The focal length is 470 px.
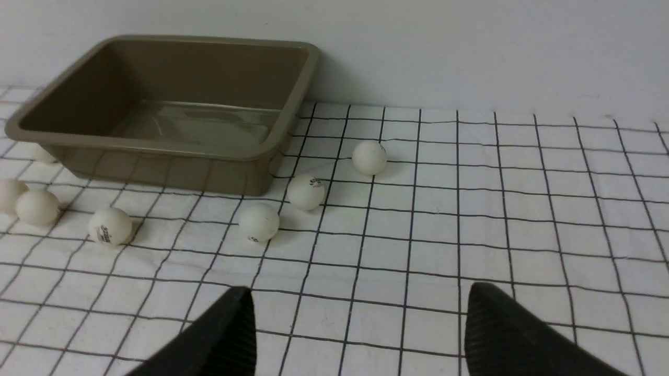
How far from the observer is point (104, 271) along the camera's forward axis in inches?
18.48

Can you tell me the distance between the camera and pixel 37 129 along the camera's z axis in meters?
0.532

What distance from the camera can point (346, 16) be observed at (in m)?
0.566

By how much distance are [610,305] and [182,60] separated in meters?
0.565

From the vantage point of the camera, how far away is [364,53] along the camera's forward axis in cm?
59.5

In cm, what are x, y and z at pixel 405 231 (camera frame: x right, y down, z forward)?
(6.2, 3.6, 48.3)

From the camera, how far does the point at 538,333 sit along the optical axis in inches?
3.52

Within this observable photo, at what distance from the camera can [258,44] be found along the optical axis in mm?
599

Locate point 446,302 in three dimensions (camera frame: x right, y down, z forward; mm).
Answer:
(90, 94, 422)

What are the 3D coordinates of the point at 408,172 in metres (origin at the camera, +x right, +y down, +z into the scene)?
(0.074, -0.029, 0.548)

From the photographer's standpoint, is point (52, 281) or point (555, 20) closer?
point (52, 281)

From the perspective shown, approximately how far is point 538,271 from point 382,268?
142 mm

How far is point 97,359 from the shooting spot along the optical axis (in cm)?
40.2

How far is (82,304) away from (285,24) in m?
0.386

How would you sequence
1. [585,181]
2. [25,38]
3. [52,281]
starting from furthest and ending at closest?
[25,38] > [585,181] > [52,281]

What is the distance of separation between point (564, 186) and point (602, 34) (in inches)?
6.88

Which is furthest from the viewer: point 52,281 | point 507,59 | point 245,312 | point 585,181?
point 507,59

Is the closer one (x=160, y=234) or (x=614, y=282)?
(x=614, y=282)

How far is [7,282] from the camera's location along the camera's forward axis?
46.7cm

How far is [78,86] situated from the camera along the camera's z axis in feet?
1.912

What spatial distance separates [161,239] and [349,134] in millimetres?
257

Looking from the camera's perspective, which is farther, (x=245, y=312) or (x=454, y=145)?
(x=454, y=145)

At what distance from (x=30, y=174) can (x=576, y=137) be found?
0.669 meters
